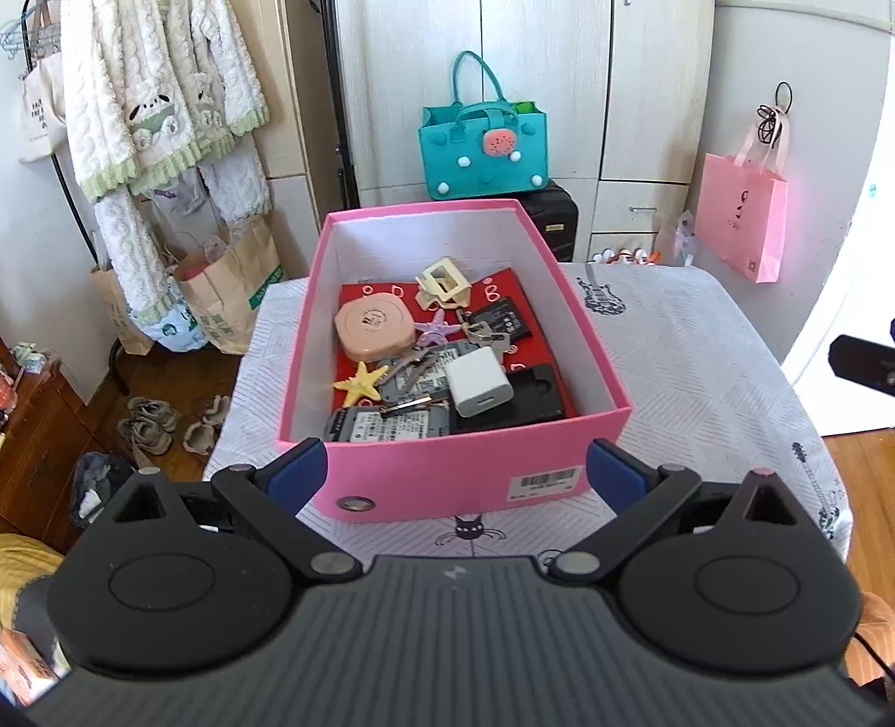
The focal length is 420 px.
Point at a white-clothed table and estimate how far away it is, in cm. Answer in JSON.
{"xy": [682, 358], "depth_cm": 40.1}
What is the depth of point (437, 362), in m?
0.380
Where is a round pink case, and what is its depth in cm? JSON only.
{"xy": [373, 326], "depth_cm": 39.4}
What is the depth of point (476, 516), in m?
0.293
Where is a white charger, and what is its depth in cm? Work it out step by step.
Pixel: (479, 387)
Edges: (464, 355), (489, 409)
Size in the image = √((489 − 464)² + (409 − 355)²) = 60 px
Actual size ≈ 4.7 cm
Depth = focal length × actual size / size in the image = 420 × 4.7 / 60 = 32.9 cm
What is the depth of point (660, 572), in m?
0.053
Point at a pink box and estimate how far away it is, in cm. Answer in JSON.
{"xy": [448, 467], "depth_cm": 23.4}
